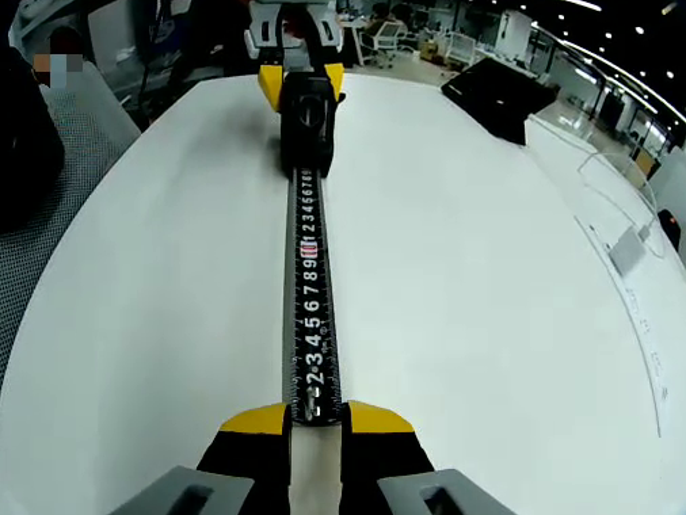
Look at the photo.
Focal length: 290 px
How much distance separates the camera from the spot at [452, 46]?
354 centimeters.
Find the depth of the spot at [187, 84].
82 centimeters.
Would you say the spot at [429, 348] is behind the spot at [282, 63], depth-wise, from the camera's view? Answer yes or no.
No.
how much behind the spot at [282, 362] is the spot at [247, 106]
23 centimeters.
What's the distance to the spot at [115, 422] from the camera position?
10 centimeters.
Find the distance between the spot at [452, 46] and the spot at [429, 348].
520 centimeters.
